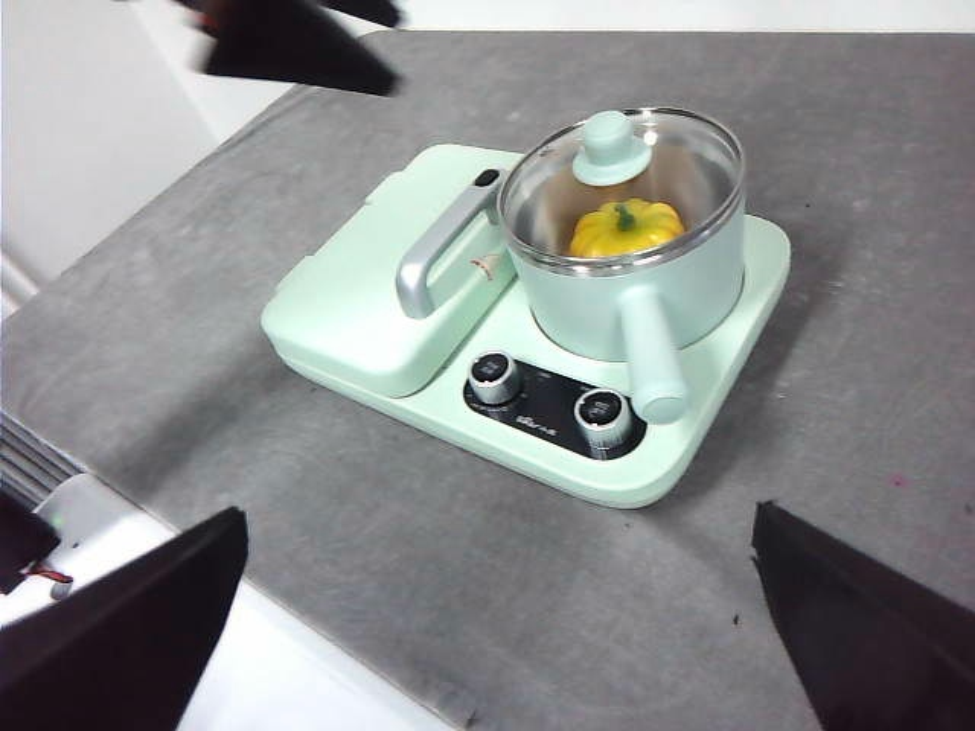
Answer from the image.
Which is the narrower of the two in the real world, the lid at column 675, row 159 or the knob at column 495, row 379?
The knob.
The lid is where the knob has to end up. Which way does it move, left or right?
Right.
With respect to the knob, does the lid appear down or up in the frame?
Up.
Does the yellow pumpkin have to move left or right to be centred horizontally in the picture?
Left.
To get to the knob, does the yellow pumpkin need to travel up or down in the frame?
Down.
